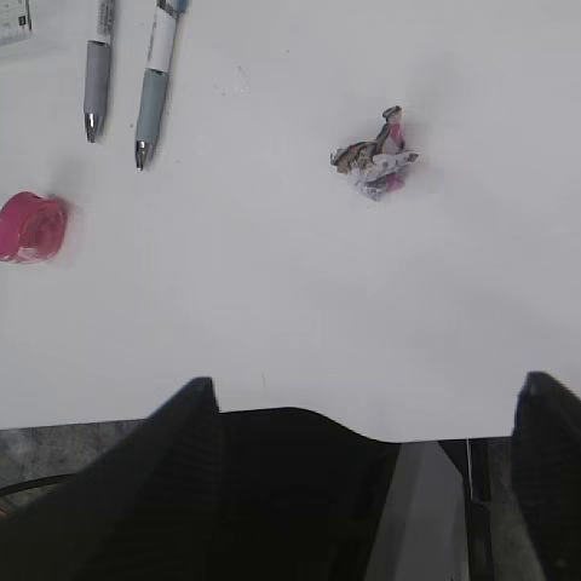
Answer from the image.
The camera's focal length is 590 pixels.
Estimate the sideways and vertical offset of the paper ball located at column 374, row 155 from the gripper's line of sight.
The move is 0.3 in to the right and 0.3 in up.
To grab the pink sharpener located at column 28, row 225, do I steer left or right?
Left, as far as I can tell.
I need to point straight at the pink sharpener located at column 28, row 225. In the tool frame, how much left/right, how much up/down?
The in-plane displacement from the gripper axis to the pink sharpener located at column 28, row 225 amounts to 7.2 in to the left and 1.7 in down.
